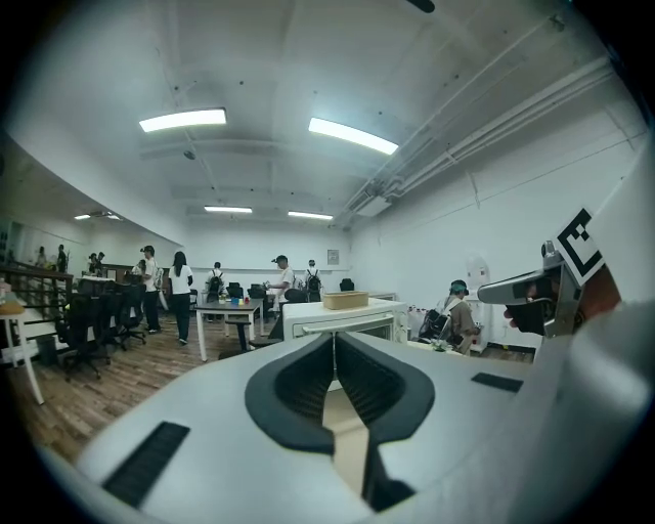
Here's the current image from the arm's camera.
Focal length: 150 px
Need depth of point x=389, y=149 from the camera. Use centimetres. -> 171.5 centimetres
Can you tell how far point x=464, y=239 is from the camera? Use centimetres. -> 192.8 centimetres
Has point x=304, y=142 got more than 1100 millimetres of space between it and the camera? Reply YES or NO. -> YES
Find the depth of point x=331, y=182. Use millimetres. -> 3342 millimetres
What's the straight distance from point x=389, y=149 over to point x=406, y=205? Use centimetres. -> 167.2 centimetres
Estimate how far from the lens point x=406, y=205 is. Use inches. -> 121.5 inches
